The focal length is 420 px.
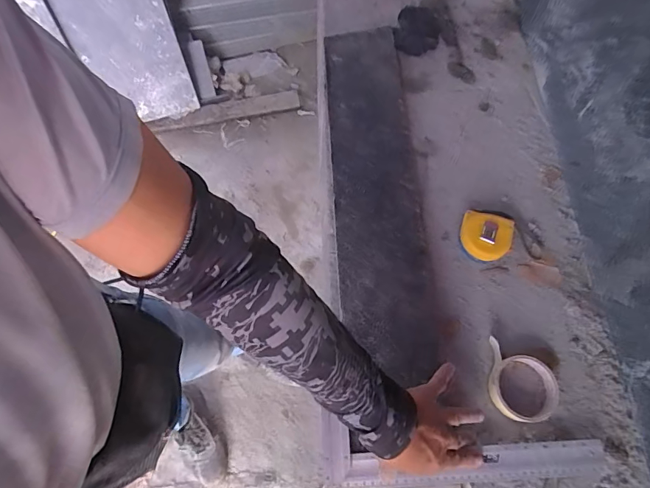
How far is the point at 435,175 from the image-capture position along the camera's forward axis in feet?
2.312

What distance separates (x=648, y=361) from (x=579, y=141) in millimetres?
350

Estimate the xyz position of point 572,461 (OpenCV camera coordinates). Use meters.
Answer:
(0.312, 0.274, 0.527)

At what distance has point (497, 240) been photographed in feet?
2.042

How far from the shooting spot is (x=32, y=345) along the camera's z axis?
239mm

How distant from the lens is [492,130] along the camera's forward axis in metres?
0.768

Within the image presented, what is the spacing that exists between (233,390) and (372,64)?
40.69 inches

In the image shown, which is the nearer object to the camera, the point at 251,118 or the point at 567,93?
the point at 567,93

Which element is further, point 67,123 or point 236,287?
point 236,287

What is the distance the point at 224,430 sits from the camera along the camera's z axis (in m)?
1.289

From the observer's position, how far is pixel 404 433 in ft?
1.327

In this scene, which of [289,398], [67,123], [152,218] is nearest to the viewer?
[67,123]

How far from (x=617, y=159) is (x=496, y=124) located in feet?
0.711

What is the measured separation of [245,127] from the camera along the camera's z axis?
175.0cm

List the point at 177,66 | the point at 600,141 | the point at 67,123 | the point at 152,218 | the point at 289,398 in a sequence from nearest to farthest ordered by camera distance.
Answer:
the point at 67,123 < the point at 152,218 < the point at 600,141 < the point at 289,398 < the point at 177,66

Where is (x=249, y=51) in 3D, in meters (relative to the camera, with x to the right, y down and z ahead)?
(-0.325, -0.828, 1.803)

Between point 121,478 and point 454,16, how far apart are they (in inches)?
38.60

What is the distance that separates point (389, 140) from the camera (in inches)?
28.32

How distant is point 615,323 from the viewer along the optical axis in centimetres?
59.6

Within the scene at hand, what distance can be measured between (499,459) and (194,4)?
173.9 centimetres

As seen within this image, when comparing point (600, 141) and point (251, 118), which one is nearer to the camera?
point (600, 141)

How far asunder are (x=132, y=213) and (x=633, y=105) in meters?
0.658

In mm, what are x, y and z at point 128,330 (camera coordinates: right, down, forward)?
(-223, 98, 475)
